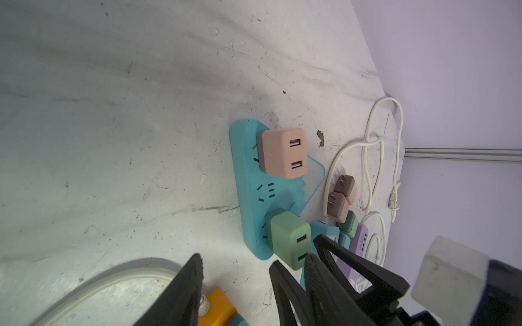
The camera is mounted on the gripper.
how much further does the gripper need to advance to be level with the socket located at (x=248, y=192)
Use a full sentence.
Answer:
The axial distance from the jaws to the socket located at (x=248, y=192) is 9.7cm.
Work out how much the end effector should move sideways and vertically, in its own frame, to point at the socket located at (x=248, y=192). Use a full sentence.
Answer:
The alignment correction needed for the socket located at (x=248, y=192) in gripper coordinates is 0.7cm to the left and 2.7cm down.
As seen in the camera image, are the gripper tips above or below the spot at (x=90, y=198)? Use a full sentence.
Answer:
In the camera image, the gripper tips are below the spot at (x=90, y=198).
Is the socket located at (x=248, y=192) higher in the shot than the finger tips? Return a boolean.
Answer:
True.
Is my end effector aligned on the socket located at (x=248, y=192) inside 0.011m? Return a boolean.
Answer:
false
